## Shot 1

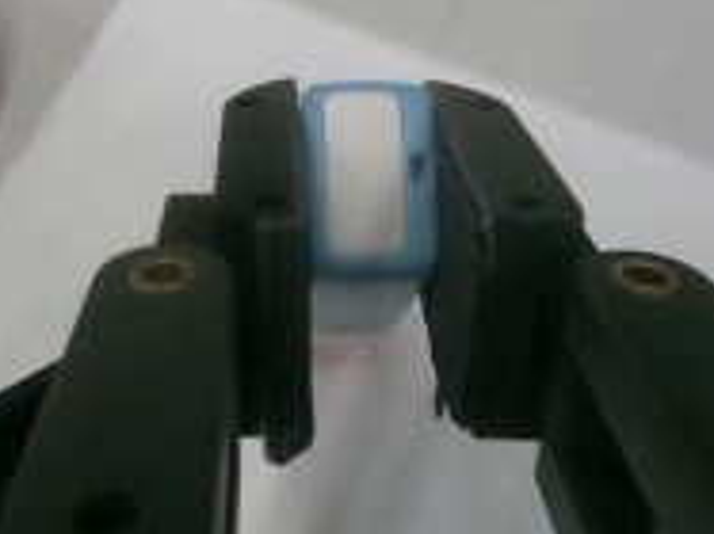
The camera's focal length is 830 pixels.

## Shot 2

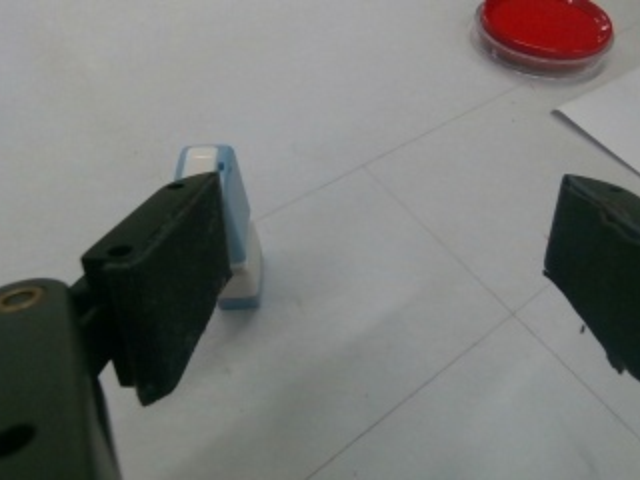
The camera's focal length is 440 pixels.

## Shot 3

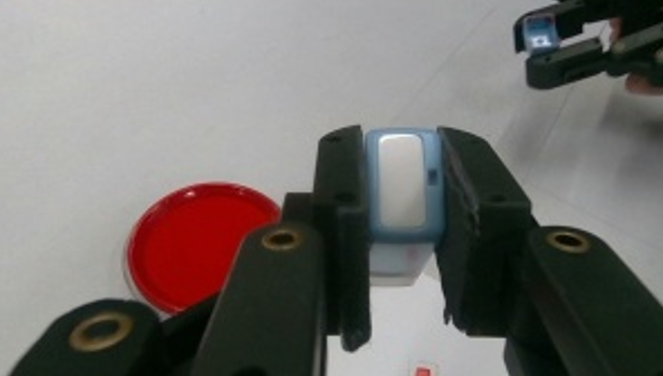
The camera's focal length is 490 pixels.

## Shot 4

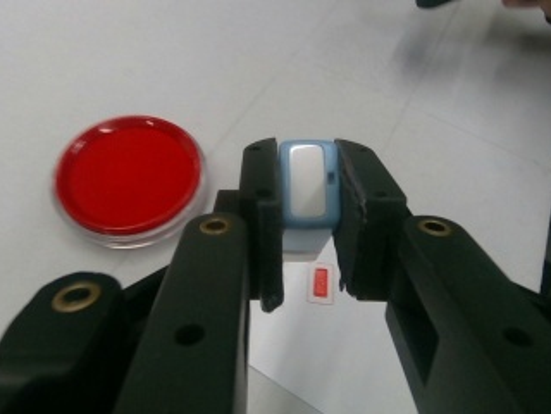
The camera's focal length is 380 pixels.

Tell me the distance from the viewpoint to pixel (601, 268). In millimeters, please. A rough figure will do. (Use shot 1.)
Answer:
83 mm.
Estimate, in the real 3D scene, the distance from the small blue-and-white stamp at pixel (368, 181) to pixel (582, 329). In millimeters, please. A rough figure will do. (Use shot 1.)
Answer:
I get 35 mm.
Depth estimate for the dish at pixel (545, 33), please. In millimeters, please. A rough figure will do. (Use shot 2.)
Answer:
It's 236 mm away.
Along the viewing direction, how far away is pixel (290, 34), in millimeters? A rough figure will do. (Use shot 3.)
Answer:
The camera is 376 mm from pixel (290, 34).
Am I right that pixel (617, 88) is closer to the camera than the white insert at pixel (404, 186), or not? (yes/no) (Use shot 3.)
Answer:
no
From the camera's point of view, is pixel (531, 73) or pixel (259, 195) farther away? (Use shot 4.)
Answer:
It's pixel (531, 73).
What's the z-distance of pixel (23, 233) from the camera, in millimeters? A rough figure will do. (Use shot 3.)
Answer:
Its depth is about 246 mm.
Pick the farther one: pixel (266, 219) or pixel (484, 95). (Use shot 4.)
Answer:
Pixel (484, 95) sits farther back.
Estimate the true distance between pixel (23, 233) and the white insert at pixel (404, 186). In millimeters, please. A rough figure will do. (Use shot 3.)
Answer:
Looks like 219 mm.
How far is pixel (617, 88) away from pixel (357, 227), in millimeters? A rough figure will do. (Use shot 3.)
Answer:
Close to 372 mm.
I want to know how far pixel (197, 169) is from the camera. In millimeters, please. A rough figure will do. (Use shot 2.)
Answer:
About 109 mm from the camera.
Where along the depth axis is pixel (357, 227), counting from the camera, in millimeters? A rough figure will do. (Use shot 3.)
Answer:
It's roughly 86 mm from the lens.
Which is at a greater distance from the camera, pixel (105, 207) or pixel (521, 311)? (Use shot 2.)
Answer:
Pixel (105, 207).
